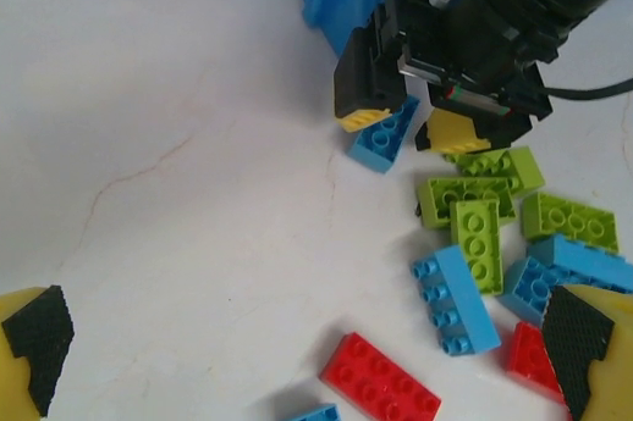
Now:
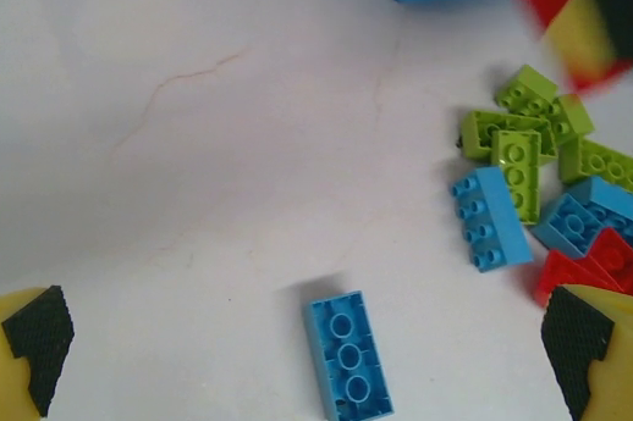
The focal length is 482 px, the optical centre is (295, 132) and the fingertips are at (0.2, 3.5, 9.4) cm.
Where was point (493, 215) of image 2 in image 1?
[455, 300]
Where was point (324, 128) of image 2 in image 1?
[277, 217]
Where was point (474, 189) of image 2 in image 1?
[435, 273]
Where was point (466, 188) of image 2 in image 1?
[426, 272]
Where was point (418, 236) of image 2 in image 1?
[384, 325]
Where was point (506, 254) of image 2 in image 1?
[473, 342]
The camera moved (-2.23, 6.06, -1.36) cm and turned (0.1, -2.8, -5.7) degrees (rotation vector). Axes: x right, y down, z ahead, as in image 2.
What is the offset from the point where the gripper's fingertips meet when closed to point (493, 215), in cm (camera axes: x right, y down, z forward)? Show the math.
In image 1: (455, 300)
Lens distortion: small
Without the rotation = (455, 300) rotated by (-0.1, 2.8, 5.7) degrees = (464, 320)
Parallax in y = 320 - 215 = 105 px
Pixels from centre = 320 - 132 = 188 px
Depth = (focal length * move down - pixels from centre * move ahead) / parallax = (482 * 6.06 - 188 * (-1.36)) / 105 = (2920.92 - (-255.68)) / 105 = 3176.6 / 105 = 30.3 cm
Right of the camera = (x - centre x) * depth / focal length = (493 - 295) * 30.3 / 482 = 12.4 cm
Down from the camera = (y - centre y) * depth / focal length = (215 - 132) * 30.3 / 482 = 5.2 cm
Offset = (right, down, depth) - fingertips = (12.4, 5.2, 30.3) - (0.2, 3.5, 9.4) = (12.2, 1.7, 20.9) cm
Is that point where the fingertips would close? no
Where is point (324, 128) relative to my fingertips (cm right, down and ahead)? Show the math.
In image 1: (277, 217)
Lens distortion: small
Without the rotation = (277, 217) rotated by (-0.1, 2.8, 5.7) degrees = (292, 217)
Parallax in y = 217 - 128 = 89 px
Pixels from centre = 217 - 132 = 85 px
Depth = (focal length * move down - pixels from centre * move ahead) / parallax = (482 * 6.06 - 85 * (-1.36)) / 89 = (2920.92 - (-115.6)) / 89 = 3036.52 / 89 = 34.1 cm
Right of the camera = (x - centre x) * depth / focal length = (324 - 295) * 34.1 / 482 = 2.1 cm
Down from the camera = (y - centre y) * depth / focal length = (128 - 132) * 34.1 / 482 = -0.3 cm
Offset = (right, down, depth) - fingertips = (2.1, -0.3, 34.1) - (0.2, 3.5, 9.4) = (1.9, -3.8, 24.7) cm
Is that point where the fingertips would close? no
